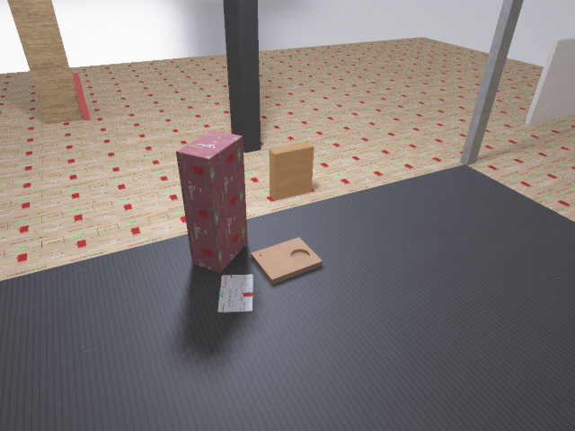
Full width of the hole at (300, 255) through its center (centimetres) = 3.5 centimetres
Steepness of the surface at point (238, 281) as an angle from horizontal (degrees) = 0°
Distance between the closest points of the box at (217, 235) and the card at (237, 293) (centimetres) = 0.8 centimetres
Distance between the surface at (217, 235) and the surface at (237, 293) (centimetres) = 10.0 centimetres
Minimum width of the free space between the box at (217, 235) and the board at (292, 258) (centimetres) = 2.7 centimetres
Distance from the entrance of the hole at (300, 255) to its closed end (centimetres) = 0.6 centimetres
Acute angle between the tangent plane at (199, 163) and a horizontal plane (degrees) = 90°
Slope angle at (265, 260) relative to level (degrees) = 1°
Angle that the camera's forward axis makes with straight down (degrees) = 57°
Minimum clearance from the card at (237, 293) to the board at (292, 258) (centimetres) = 1.8 centimetres
